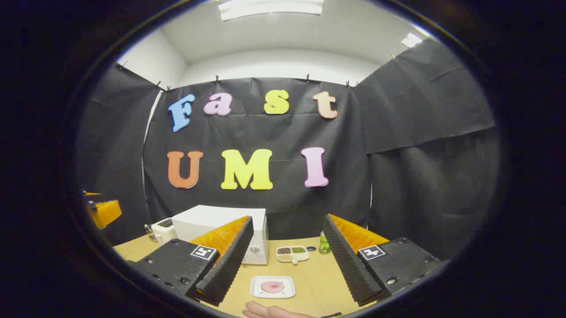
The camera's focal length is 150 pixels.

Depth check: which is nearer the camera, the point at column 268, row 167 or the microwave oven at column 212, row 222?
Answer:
The microwave oven at column 212, row 222
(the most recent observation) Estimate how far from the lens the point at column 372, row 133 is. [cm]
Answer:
88.0 cm
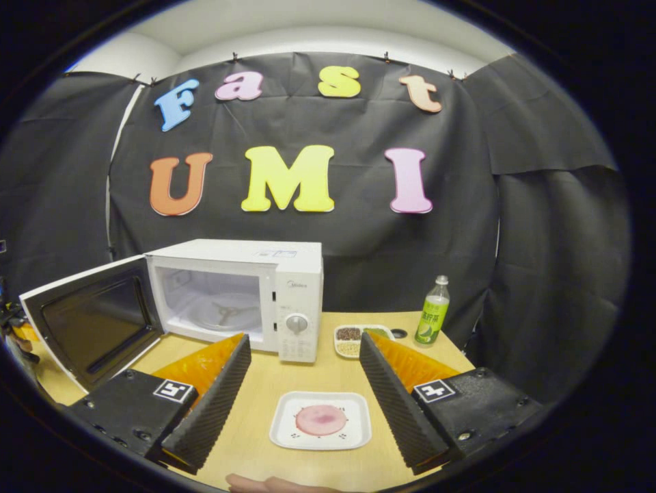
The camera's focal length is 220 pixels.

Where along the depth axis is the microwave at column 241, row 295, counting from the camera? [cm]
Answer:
65.2 cm
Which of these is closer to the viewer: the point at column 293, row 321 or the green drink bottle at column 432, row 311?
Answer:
The point at column 293, row 321
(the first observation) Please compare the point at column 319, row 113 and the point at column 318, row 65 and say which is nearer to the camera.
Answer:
The point at column 319, row 113
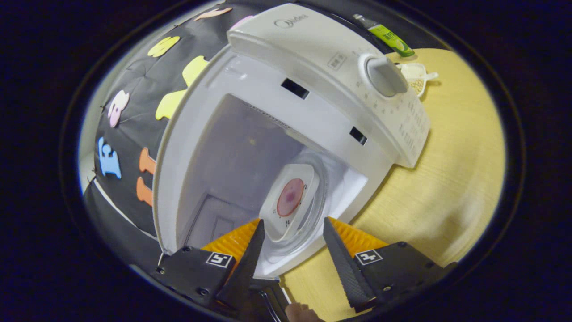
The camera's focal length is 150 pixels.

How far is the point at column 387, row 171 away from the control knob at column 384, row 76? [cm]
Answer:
13.6 cm
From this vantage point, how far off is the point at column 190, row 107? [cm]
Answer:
8.7 cm
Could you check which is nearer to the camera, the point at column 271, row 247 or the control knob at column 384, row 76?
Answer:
The control knob at column 384, row 76
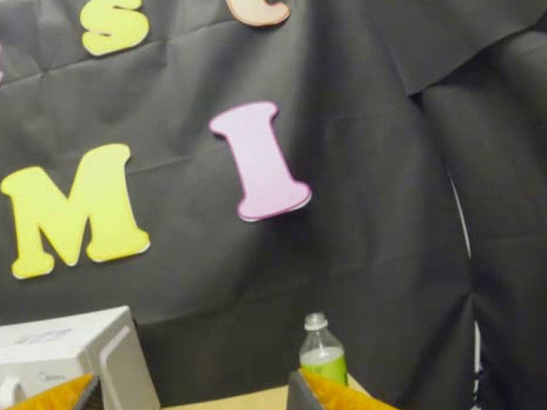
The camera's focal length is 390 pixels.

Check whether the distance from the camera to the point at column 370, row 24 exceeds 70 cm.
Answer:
Yes
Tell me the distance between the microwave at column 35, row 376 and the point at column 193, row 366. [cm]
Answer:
48.2 cm
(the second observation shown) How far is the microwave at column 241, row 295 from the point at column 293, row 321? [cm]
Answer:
34.6 cm
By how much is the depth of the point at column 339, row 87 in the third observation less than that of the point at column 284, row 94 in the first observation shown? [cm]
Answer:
93.4 cm
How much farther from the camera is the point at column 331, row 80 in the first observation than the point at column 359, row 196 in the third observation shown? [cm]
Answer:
98.3 cm
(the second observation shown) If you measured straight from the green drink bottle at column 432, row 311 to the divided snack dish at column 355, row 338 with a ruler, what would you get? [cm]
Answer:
21.0 cm
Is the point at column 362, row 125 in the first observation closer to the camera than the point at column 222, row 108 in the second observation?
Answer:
No
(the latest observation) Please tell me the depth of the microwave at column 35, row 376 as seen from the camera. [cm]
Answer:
33.7 cm
